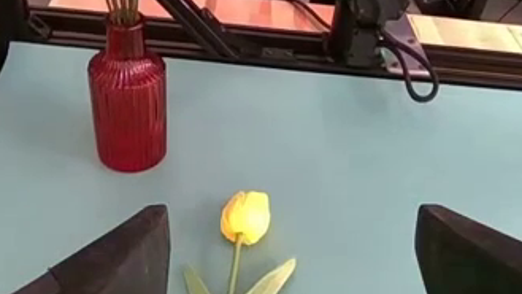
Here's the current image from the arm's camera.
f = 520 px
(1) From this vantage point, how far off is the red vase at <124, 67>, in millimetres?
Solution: It's roughly 372 millimetres from the lens.
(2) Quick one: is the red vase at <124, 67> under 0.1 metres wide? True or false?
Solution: True.
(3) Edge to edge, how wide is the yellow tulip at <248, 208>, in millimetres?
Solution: About 35 millimetres, judging by the image.
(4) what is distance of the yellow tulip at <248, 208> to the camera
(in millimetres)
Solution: It's roughly 367 millimetres from the lens.
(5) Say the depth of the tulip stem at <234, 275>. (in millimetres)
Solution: Maybe 357 millimetres.
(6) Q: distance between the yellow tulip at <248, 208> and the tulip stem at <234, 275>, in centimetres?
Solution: Roughly 4.7 centimetres in a straight line.
